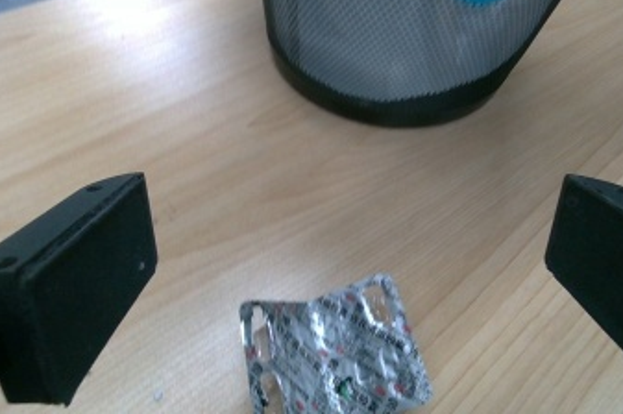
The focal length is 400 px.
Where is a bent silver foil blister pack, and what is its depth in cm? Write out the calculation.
Pixel: (335, 363)
Edge pixels: (247, 372), (412, 338)
Apparent span = √((412 − 247)² + (372 − 338)²) = 168 px
Actual span ≈ 7.0 cm
Distance = focal length × actual span ÷ apparent span = 400 × 7.0 ÷ 168 = 16.7 cm
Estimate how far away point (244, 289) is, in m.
0.206
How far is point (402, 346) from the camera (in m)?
0.172
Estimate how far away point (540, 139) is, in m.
0.276
